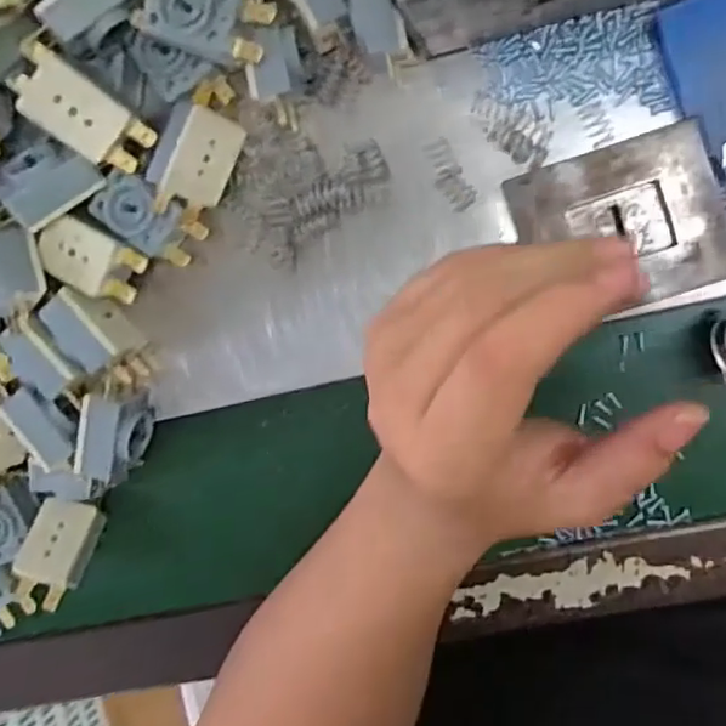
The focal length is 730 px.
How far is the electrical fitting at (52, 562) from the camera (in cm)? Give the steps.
Edges: (83, 502), (27, 613)
Actual span ~ 5.9 cm
Apparent span = sqrt((83 - 27)**2 + (613 - 502)**2) = 124 px
Depth = focal length * actual span / apparent span = 730 * 5.9 / 124 = 34.7 cm
